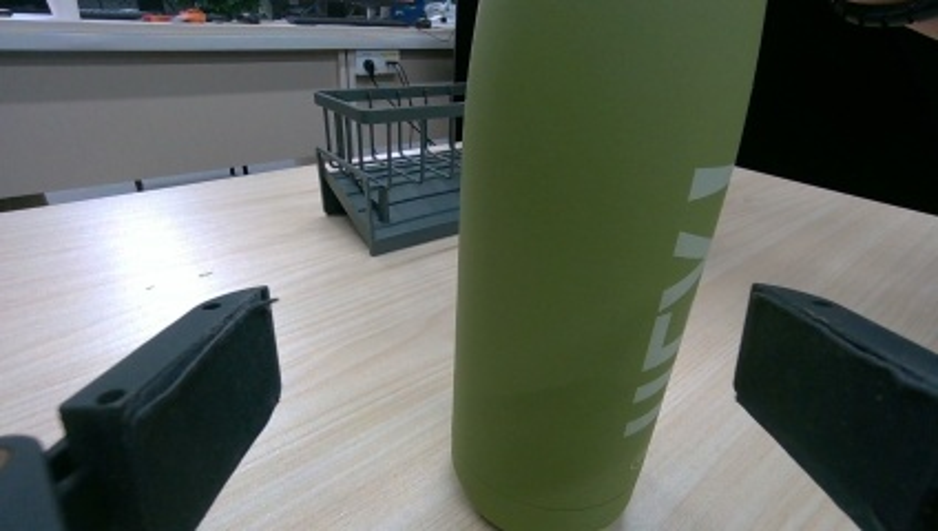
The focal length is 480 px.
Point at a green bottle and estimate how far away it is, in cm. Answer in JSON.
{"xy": [611, 80], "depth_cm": 9.3}
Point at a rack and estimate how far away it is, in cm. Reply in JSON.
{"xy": [394, 204], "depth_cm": 39.1}
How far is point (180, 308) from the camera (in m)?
0.281
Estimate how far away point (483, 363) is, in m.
0.137
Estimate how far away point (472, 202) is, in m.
0.122
